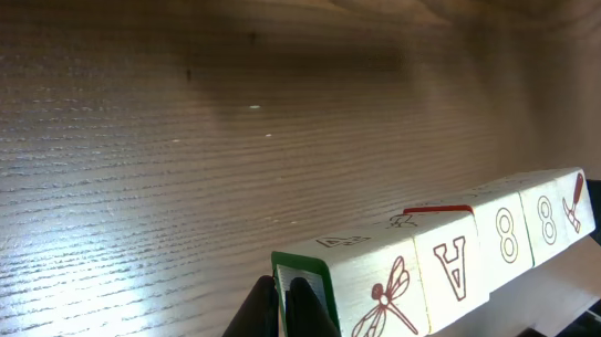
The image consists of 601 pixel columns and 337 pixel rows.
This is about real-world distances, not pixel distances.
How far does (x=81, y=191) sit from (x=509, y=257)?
0.171 meters

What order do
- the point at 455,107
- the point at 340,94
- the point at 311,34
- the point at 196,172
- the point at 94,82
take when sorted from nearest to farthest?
the point at 94,82 < the point at 196,172 < the point at 311,34 < the point at 340,94 < the point at 455,107

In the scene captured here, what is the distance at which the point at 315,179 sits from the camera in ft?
0.736

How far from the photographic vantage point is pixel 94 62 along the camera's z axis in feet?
0.459

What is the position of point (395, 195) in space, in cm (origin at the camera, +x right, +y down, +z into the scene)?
(7.1, 2.0, 27.5)

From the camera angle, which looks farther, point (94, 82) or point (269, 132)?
point (269, 132)

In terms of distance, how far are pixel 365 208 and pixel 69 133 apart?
188 mm

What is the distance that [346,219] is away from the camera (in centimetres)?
25.0

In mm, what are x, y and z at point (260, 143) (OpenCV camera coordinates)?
(-22, -14, 195)

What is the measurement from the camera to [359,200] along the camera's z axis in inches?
9.92

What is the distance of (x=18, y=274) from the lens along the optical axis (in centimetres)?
14.1

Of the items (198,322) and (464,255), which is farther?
(198,322)

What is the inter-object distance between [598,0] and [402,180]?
0.335m

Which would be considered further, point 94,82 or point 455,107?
point 455,107

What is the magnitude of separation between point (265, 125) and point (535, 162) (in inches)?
13.89

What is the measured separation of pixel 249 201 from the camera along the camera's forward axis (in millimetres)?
199

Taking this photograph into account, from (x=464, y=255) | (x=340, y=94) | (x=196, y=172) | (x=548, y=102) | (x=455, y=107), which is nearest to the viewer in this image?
(x=464, y=255)

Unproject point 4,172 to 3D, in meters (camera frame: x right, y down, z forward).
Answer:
(-0.113, 0.002, 0.131)

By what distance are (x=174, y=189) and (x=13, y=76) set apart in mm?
77

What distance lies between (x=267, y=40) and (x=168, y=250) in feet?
0.386

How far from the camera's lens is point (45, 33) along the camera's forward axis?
12.9 cm

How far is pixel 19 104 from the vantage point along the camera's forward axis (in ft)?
0.422

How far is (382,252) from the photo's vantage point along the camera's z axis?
0.097 m
